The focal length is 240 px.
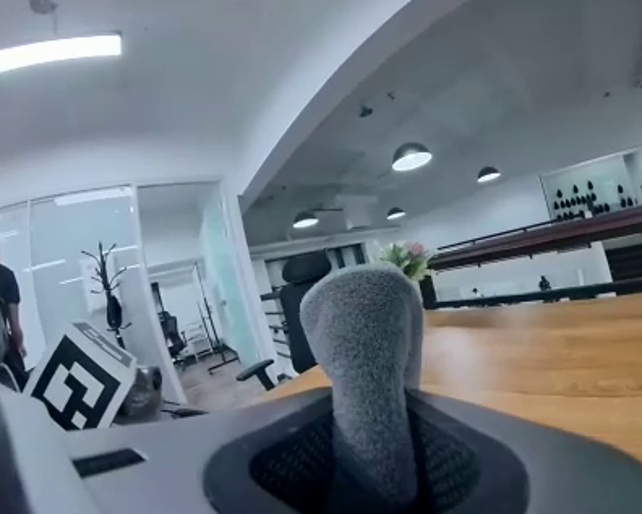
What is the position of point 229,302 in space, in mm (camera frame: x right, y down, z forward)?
(-1241, 595, 3270)

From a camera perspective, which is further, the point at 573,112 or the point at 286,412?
the point at 573,112

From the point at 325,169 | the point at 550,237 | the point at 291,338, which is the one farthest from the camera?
the point at 325,169

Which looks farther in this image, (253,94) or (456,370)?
(253,94)

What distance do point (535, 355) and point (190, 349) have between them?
5.198 metres

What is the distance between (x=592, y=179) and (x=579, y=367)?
620.2 centimetres

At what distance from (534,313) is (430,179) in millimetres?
5321

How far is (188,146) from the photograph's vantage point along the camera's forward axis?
258.0 cm

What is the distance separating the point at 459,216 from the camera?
5018mm

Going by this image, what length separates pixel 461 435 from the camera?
55 millimetres

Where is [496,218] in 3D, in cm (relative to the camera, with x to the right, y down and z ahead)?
(383.5, -92.0, 446.6)

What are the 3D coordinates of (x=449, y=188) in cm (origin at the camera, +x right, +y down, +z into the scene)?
(290.5, -162.2, 499.5)

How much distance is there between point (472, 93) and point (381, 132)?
62.34 inches

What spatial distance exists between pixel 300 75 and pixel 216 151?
1530 millimetres

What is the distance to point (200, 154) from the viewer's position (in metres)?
2.650

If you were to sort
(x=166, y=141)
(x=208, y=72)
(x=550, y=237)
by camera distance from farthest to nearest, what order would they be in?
1. (x=166, y=141)
2. (x=208, y=72)
3. (x=550, y=237)

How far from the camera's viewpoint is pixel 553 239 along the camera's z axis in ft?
1.893

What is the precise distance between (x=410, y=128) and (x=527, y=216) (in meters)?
3.182

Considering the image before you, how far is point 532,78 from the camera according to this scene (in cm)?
229.4

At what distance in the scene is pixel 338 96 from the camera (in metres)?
1.534

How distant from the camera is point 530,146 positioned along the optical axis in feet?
11.472

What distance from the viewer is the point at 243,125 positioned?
102.25 inches

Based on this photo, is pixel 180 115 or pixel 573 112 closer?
pixel 180 115
